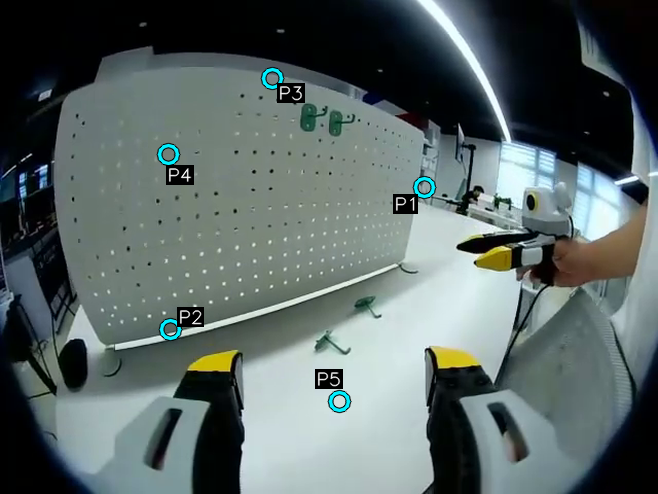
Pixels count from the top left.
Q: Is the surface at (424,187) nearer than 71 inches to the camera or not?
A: Nope.
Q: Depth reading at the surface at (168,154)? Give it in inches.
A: 7.1 inches or so.
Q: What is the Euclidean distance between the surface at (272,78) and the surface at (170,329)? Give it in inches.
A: 15.2 inches or so.
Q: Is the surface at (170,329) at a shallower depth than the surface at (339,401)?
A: Nope.
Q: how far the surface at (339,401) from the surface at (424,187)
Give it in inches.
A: The distance is about 189.9 inches.
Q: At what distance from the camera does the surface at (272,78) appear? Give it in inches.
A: Looks like 8.5 inches.
